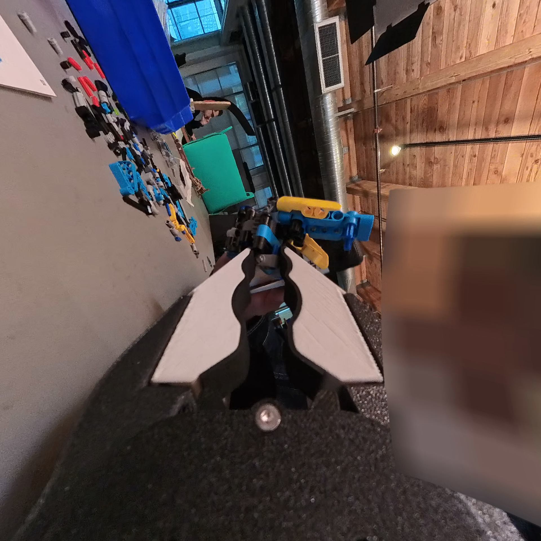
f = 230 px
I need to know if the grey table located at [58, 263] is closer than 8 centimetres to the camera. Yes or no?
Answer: no
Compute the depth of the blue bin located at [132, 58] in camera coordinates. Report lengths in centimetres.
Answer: 32.2 centimetres
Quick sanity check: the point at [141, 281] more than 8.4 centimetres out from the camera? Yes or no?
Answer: yes
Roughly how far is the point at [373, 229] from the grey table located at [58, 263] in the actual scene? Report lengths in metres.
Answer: 4.871 metres
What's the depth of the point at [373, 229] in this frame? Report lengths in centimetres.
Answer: 443.1 centimetres
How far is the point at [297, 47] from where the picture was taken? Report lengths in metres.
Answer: 3.978 metres
